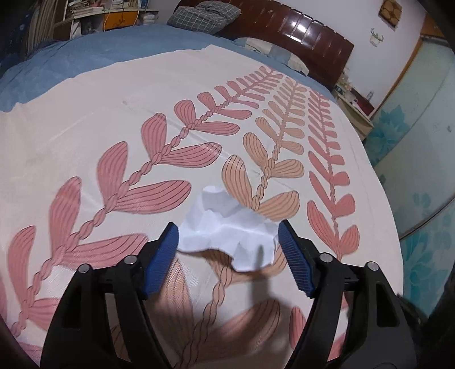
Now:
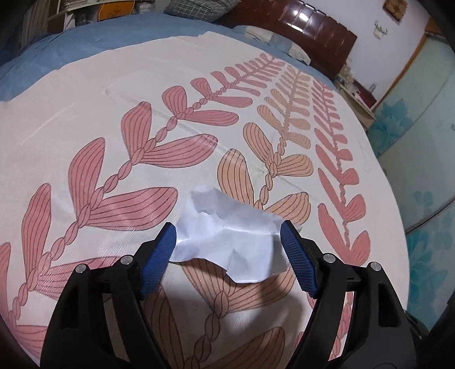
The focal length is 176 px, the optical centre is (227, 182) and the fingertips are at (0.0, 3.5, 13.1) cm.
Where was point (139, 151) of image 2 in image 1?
[158, 155]
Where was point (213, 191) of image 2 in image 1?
[219, 193]
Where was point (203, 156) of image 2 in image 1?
[210, 160]
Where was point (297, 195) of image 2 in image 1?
[288, 193]
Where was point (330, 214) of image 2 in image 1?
[319, 209]
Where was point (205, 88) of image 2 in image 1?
[210, 101]
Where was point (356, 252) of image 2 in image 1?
[345, 243]
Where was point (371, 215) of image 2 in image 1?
[361, 212]
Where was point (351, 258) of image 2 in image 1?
[340, 248]
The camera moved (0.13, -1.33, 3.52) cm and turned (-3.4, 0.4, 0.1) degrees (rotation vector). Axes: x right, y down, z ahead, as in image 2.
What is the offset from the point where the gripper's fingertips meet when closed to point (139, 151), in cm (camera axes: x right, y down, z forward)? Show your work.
Match in image 1: (158, 155)
Lens distortion: too large to triangulate
Estimated depth ≈ 13.9 cm
Right of the camera ≈ -7.7 cm
Down from the camera ≈ -2.7 cm
Offset = (right, down, depth) - fingertips = (-7.7, -2.7, 13.9) - (0.0, 3.5, 13.1) = (-7.7, -6.2, 0.8) cm
Between the fingers? no
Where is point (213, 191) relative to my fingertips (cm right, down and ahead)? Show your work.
Match in image 1: (219, 193)
Lens distortion: small
With the camera's turn undone = (219, 193) rotated by (3.4, -0.4, -0.1) degrees = (218, 183)
Disparity in y = 183 - 191 = -8 px, too small to triangulate
Estimated depth ≈ 13.2 cm
Right of the camera = (x - centre x) * depth / focal length = (213 - 227) * 13.2 / 176 = -1.0 cm
Down from the camera = (y - centre y) * depth / focal length = (191 - 182) * 13.2 / 176 = 0.7 cm
Offset = (right, down, depth) - fingertips = (-1.0, 0.7, 13.2) - (0.0, 3.5, 13.1) = (-1.0, -2.8, 0.1) cm
Between the fingers? no
